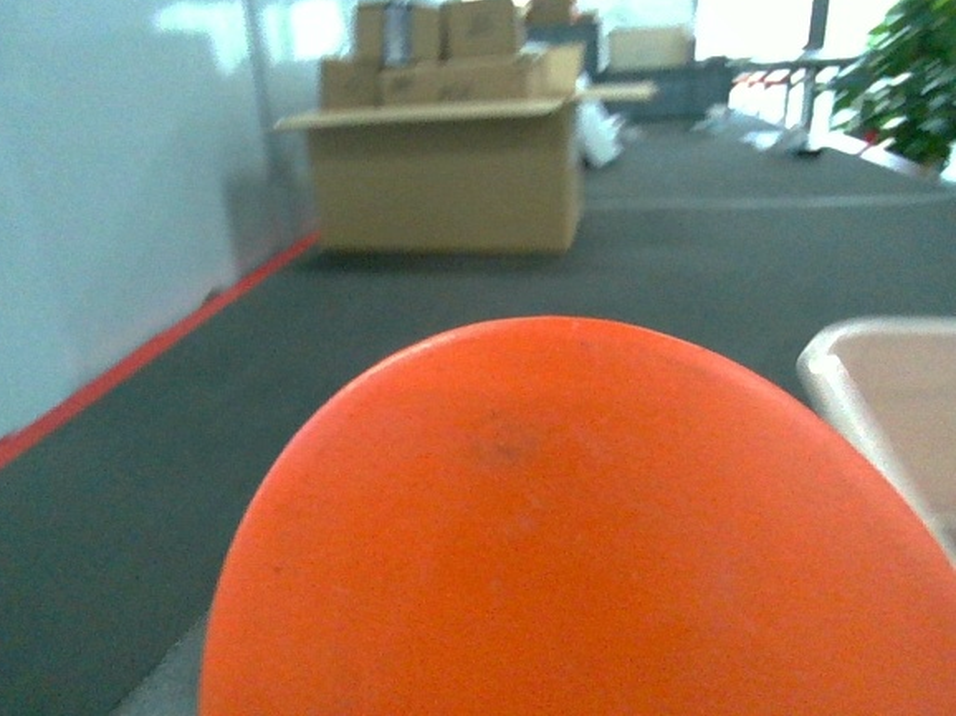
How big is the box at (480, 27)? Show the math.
Real size ≈ 12.6 cm
Edges: (443, 30), (521, 24)
Size in the image = √((521 - 443)² + (30 - 24)²) = 78 px
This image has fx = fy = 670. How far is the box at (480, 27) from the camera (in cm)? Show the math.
Depth = focal length × real size / size in the image = 670 × 12.6 / 78 = 108.2 cm
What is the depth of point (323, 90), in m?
1.182
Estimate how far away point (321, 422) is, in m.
0.078
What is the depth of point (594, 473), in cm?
6.6
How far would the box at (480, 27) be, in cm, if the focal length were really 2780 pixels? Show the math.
Depth = focal length × real size / size in the image = 2780 × 12.6 / 78 = 449.1 cm
